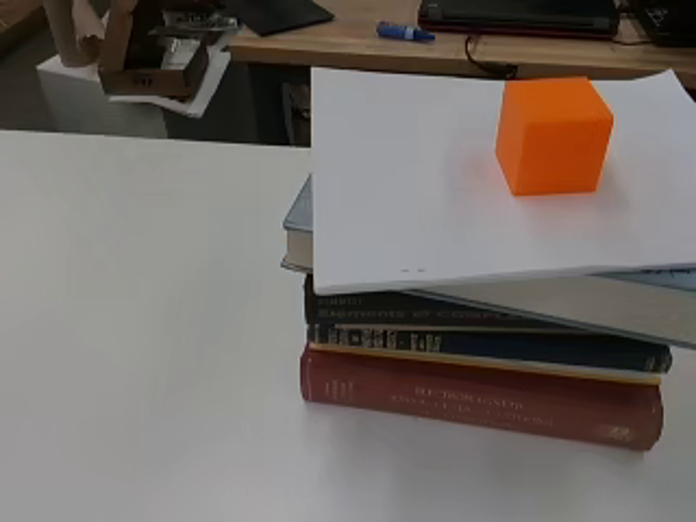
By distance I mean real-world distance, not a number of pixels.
Input: Compute the norm of the vector from point x=453, y=501 to point x=251, y=457. No need to be exact. Don't use digits.
Output: Fourteen centimetres
Input: Point to the wooden desk.
Output: x=327, y=42
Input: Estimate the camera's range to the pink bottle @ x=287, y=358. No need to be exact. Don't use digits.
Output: No pink bottle in view
Input: Is there a red book in view?
Output: Yes
